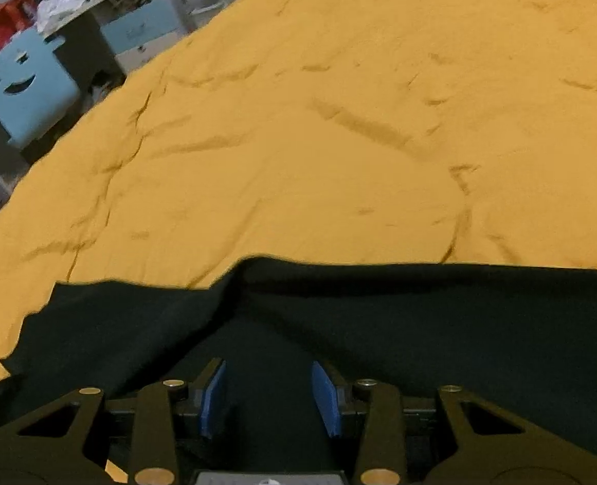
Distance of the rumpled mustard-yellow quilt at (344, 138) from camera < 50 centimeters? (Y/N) Y.
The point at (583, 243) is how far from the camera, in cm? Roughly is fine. Maybe 22 centimeters.
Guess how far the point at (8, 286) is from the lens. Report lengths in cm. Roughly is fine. 31 centimeters or so.
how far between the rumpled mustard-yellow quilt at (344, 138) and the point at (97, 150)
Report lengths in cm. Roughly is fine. About 30 centimeters, straight-line.
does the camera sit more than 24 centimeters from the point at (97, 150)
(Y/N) Y.
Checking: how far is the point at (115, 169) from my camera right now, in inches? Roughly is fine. 16 inches, roughly.
